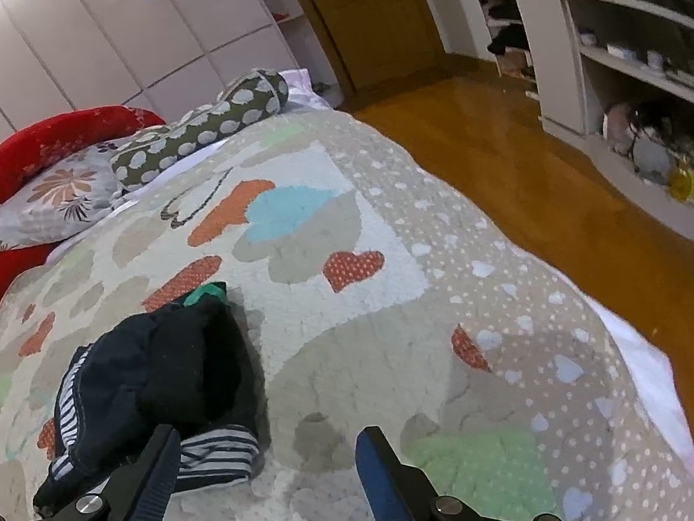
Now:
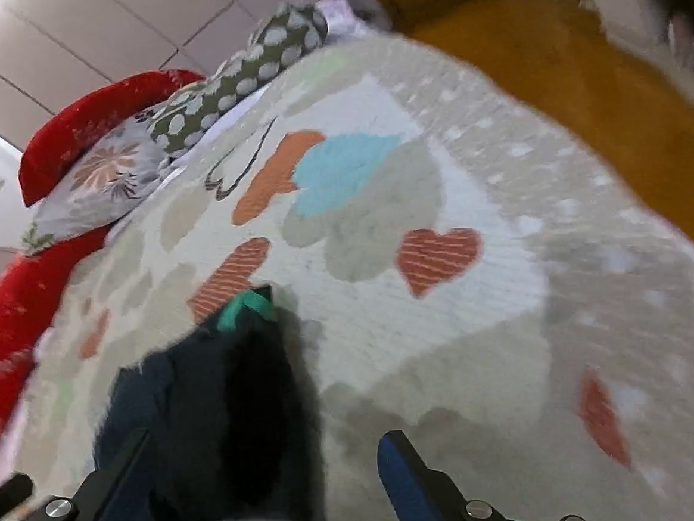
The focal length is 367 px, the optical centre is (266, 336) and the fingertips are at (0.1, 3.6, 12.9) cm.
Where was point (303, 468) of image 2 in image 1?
[252, 401]
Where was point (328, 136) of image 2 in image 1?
[277, 185]
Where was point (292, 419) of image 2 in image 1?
[244, 368]
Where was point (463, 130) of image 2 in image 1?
[383, 189]
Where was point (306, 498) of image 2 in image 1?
[254, 422]
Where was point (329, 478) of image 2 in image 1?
[270, 411]
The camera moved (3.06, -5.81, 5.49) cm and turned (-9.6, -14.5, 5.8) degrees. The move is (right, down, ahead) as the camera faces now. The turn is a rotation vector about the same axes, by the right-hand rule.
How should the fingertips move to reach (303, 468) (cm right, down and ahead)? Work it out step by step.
Match in image 1: (252, 401)
Lens distortion: small
With the camera's turn undone = (252, 401) rotated by (9.6, 14.5, -5.8) degrees = (349, 336)
Parallax in y = 336 − 468 = -132 px
Pixels from centre = 336 − 336 = 0 px
Depth = (focal length × move down − pixels from centre × move ahead) ÷ parallax = (367 × (-5.81) − 0 × 5.49) ÷ (-132) = (-2132.27 − 0) ÷ (-132) = -2132.27 ÷ (-132) = 16.2 cm
Right of the camera ≈ 1.7 cm
Down from the camera ≈ 6.1 cm
Offset = (right, down, depth) − fingertips = (1.7, 6.1, 16.2) − (0.1, 3.6, 12.9) = (1.6, 2.5, 3.3) cm
Between the fingers? no
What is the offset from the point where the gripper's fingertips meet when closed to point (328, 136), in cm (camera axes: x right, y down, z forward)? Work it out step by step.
Match in image 1: (277, 185)
Lens distortion: too large to triangulate
Estimated depth ≈ 27.6 cm
Right of the camera ≈ 5.3 cm
Down from the camera ≈ -17.0 cm
Offset = (right, down, depth) − fingertips = (5.3, -17.0, 27.6) − (0.1, 3.6, 12.9) = (5.2, -20.6, 14.7) cm
Between the fingers? no
